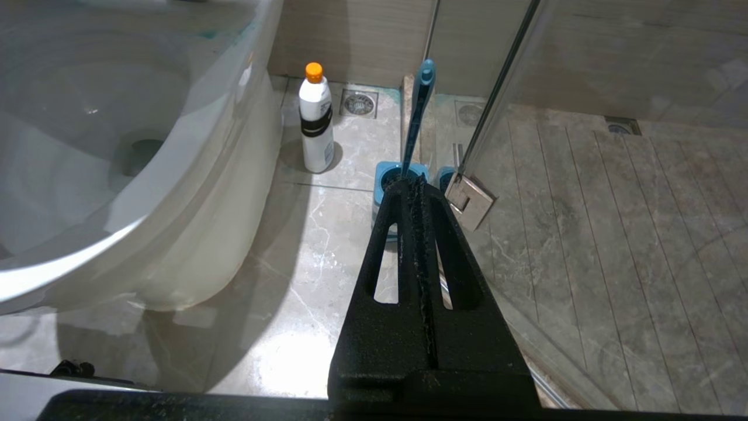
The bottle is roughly 6.8 cm across.
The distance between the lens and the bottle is 75.5 cm.
